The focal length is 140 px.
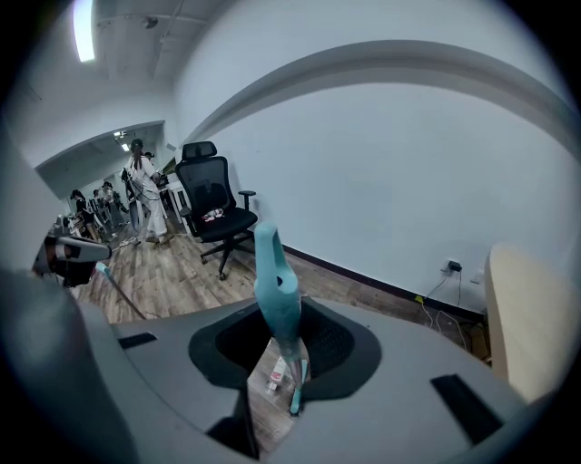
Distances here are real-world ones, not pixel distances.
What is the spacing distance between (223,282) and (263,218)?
0.748 metres

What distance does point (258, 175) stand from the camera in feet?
4.009

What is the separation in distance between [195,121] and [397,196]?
7.387 ft

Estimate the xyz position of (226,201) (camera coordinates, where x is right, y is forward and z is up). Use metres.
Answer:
(-0.654, 1.355, 0.310)

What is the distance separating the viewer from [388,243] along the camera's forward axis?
30.01 inches

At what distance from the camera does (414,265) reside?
69.1 cm

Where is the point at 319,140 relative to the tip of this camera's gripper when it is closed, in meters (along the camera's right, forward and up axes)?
(0.196, 0.648, 0.622)

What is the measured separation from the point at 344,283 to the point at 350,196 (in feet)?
2.239

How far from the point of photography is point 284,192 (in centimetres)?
112.1

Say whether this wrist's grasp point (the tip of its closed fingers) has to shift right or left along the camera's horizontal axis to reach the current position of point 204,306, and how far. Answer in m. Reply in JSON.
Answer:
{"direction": "left", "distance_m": 0.637}

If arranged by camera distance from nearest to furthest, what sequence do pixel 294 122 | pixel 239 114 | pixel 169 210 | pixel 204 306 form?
1. pixel 294 122
2. pixel 204 306
3. pixel 239 114
4. pixel 169 210

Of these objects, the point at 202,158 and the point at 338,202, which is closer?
the point at 338,202

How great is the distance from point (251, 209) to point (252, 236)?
337mm

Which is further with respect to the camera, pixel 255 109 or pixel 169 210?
pixel 169 210

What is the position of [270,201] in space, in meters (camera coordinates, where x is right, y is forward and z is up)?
(-0.167, 1.269, 0.277)

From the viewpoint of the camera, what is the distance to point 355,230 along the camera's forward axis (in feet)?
2.871

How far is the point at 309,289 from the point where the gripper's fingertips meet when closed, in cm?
100.1

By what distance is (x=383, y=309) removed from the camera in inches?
30.32

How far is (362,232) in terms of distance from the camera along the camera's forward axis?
84.6 cm

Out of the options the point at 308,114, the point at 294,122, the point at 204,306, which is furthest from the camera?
the point at 204,306

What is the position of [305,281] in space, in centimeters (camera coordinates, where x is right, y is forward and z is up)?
(13.7, 108.3, -41.4)

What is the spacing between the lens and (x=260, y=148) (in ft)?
3.497

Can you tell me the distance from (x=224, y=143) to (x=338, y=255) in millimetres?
1661

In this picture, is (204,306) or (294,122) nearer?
(294,122)

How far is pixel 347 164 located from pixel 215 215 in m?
1.222

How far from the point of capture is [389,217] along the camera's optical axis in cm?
69.5

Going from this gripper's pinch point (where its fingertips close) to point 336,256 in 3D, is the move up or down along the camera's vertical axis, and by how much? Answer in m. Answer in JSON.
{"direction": "down", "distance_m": 0.150}
